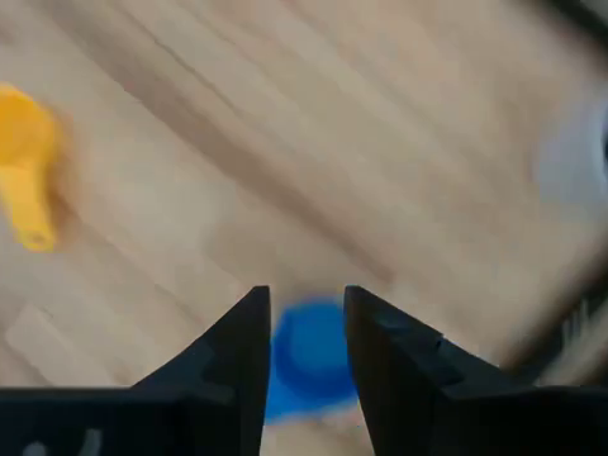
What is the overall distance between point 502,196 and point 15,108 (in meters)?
0.419

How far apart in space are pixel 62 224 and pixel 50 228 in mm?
23

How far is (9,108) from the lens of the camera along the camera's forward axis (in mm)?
328

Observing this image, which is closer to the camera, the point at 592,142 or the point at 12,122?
the point at 592,142

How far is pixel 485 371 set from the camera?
0.213 ft

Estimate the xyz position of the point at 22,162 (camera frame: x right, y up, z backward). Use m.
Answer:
(-0.231, 0.054, -0.319)

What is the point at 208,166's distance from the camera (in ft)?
1.163

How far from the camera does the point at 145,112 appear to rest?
13.88 inches

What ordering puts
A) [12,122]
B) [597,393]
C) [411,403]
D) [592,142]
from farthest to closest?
1. [12,122]
2. [592,142]
3. [411,403]
4. [597,393]

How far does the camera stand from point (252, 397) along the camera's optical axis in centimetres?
7.2

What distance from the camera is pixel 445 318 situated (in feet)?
1.186

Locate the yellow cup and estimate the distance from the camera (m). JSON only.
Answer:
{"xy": [13, 152], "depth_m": 0.334}

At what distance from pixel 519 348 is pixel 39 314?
0.423 metres

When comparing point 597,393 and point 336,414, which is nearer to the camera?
point 597,393

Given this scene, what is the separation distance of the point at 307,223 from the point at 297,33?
0.537 feet

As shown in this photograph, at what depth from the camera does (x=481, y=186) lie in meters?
0.360

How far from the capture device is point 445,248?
14.19 inches

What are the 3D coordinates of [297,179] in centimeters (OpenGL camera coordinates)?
(-0.7, 4.2, -35.7)
